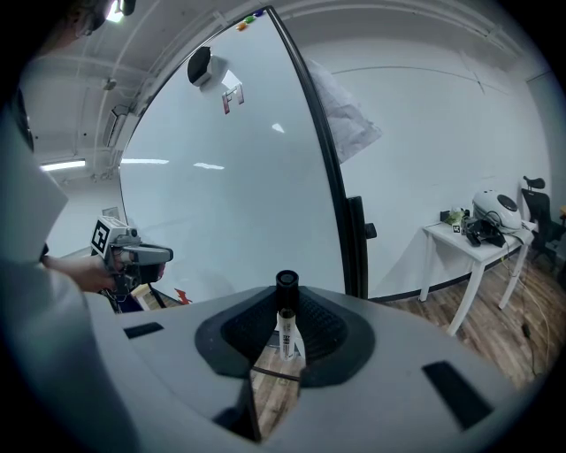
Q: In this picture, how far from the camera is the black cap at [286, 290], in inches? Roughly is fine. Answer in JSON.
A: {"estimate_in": 4}
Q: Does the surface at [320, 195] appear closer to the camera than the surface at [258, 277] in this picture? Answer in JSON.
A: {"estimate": true}
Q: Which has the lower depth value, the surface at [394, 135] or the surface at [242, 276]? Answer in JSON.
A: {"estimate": "surface at [394, 135]"}
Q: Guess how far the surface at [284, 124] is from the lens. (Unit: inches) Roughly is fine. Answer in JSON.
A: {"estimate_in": 7}
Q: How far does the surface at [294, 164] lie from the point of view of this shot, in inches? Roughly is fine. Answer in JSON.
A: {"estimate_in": 8}
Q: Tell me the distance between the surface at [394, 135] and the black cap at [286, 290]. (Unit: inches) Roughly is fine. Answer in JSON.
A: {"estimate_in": 11}
